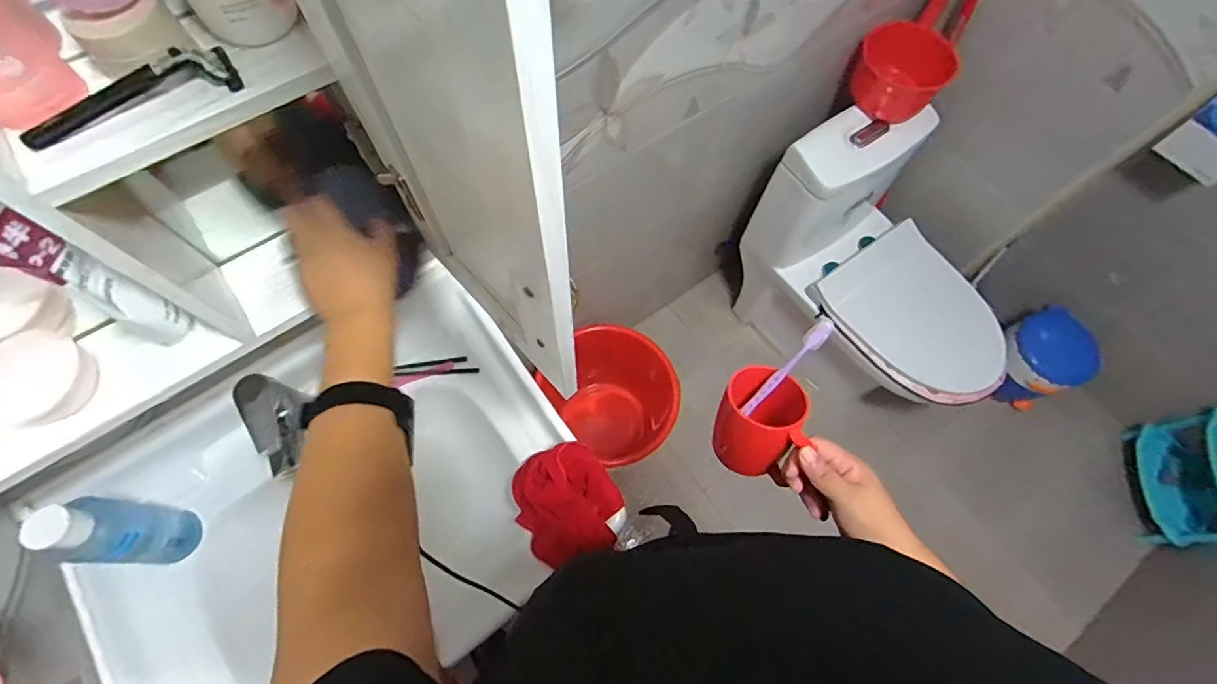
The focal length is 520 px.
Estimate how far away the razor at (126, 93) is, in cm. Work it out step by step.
Opposite edges: (19, 136), (238, 72)
Real size across the view: about 14.4 cm
Size in pixels = sqrt((238 - 19)^2 + (136 - 72)^2) = 228 px
Depth = focal length * real size / size in pixels = 520 * 14.4 / 228 = 32.8 cm
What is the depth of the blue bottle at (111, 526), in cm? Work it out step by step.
Opposite edges: (19, 528), (203, 532)
Real size across the view: about 21.7 cm
Size in pixels = sqrt((203 - 19)^2 + (532 - 528)^2) = 184 px
Depth = focal length * real size / size in pixels = 520 * 21.7 / 184 = 61.3 cm
